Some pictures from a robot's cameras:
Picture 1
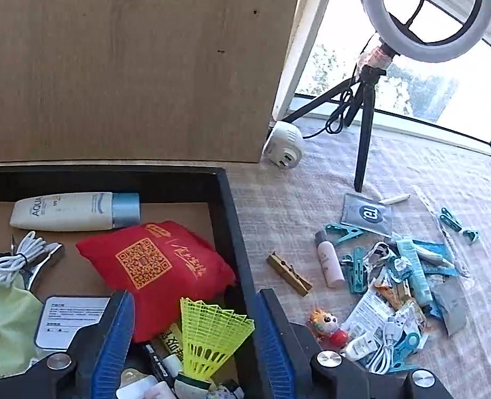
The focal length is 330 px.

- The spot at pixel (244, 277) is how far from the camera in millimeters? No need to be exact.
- 284 mm.
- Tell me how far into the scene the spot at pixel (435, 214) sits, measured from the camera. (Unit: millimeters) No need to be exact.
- 533 mm.
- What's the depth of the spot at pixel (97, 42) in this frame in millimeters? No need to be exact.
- 300 mm.
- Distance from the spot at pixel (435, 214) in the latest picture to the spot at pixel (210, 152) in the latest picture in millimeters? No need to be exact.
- 422 mm.
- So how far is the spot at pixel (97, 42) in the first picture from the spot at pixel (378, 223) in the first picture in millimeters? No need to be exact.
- 424 mm.
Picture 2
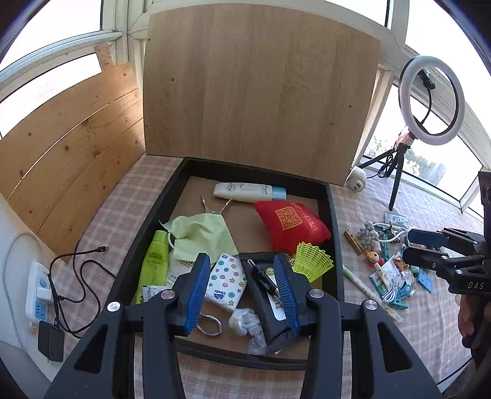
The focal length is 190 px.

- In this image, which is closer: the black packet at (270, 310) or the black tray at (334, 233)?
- The black packet.
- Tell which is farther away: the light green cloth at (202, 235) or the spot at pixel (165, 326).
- The light green cloth at (202, 235).
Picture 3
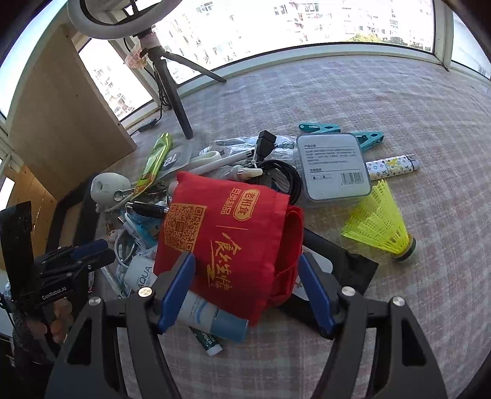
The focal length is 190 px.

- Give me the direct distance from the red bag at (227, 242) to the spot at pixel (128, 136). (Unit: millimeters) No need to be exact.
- 388 mm.
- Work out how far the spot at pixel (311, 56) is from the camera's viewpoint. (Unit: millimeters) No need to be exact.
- 321 mm.
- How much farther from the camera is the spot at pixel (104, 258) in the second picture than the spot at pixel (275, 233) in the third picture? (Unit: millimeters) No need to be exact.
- 147 mm.
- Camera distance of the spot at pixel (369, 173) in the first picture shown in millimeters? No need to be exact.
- 543 mm.
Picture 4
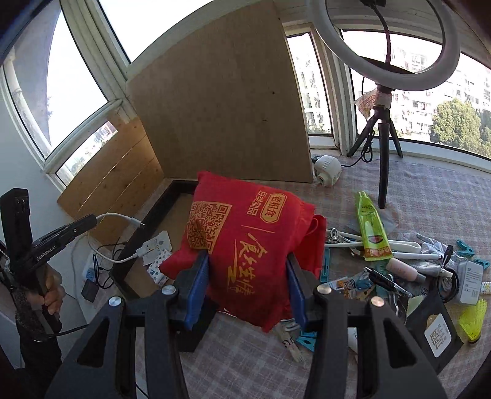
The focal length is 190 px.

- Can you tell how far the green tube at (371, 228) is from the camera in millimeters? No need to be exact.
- 250 mm.
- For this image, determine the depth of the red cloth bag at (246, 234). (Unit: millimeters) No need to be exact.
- 113 mm.
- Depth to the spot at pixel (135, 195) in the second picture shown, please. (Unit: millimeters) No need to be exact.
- 370 mm.
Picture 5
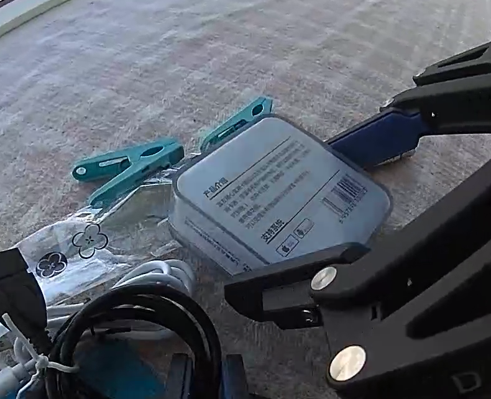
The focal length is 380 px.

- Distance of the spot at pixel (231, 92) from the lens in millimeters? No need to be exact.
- 247 mm.
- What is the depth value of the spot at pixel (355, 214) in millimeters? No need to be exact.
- 135 mm.
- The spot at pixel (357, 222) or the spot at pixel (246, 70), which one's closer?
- The spot at pixel (357, 222).
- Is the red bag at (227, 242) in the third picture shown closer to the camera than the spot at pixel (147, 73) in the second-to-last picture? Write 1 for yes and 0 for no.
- 1
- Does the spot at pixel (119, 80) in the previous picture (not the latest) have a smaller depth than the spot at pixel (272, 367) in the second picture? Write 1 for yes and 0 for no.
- 0
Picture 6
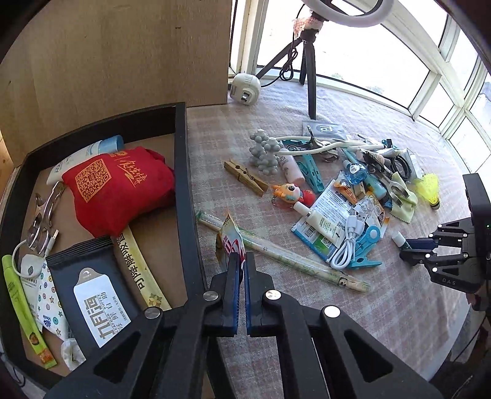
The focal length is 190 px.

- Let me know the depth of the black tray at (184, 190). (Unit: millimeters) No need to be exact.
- 147 mm.
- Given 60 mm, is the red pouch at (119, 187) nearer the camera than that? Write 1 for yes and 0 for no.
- 0
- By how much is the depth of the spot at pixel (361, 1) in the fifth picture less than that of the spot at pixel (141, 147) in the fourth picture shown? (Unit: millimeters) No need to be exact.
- 215 mm.
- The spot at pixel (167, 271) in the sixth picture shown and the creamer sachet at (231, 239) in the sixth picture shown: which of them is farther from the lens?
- The spot at pixel (167, 271) in the sixth picture shown.
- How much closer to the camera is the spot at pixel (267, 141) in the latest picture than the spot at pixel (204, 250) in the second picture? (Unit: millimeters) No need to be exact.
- 89 mm.
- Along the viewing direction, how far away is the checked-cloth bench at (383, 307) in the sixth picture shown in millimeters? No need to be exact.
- 157 mm.
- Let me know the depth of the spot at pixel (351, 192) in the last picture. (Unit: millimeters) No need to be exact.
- 218 mm.
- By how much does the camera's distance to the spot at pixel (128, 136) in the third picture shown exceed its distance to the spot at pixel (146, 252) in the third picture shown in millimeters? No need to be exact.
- 157 mm.
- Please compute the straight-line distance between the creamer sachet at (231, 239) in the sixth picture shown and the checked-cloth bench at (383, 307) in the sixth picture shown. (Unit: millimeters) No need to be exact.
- 207 mm.
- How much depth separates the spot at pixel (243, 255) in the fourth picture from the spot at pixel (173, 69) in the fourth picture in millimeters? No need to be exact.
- 260 mm.
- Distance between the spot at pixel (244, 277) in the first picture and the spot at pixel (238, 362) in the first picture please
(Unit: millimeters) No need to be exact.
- 79 mm.
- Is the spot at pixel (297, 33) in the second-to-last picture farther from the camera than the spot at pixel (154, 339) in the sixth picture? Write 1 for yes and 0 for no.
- 1
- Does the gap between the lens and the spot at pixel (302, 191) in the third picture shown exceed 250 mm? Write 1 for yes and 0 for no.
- 0
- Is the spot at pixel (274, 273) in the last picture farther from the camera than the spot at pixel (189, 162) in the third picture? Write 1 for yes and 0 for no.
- 0
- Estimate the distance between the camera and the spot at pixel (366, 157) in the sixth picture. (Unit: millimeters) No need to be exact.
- 202 mm.
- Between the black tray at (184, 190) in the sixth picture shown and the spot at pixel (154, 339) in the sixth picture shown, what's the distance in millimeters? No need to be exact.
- 116 mm.
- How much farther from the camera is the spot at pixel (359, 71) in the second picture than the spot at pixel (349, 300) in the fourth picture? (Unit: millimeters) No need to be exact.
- 202 mm.
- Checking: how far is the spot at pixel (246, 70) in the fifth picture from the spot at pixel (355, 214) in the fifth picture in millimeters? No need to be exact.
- 169 mm.
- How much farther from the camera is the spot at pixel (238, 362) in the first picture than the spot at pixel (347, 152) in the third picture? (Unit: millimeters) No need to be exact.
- 105 mm.
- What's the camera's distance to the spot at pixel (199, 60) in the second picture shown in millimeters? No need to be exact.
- 314 mm.
